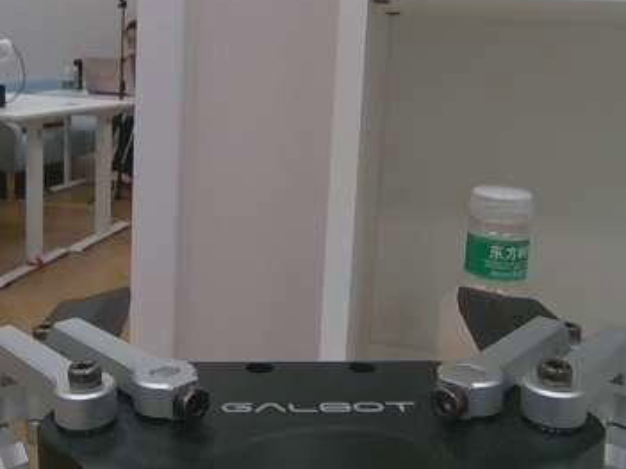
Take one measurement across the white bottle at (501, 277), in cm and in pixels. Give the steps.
True size ≈ 4.3 cm
Edges: (462, 267), (528, 285)
Size in the image = √((528 - 462)² + (285 - 267)²) = 68 px
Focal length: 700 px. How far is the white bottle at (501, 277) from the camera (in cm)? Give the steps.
Distance from the camera = focal length · true size / size in the image = 700 · 4.3 / 68 = 44.3 cm
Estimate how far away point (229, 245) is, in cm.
75.7
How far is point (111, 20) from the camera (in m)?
6.523
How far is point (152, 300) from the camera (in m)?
0.770
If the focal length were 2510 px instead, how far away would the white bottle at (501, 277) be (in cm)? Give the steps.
Distance from the camera = focal length · true size / size in the image = 2510 · 4.3 / 68 = 158.7 cm
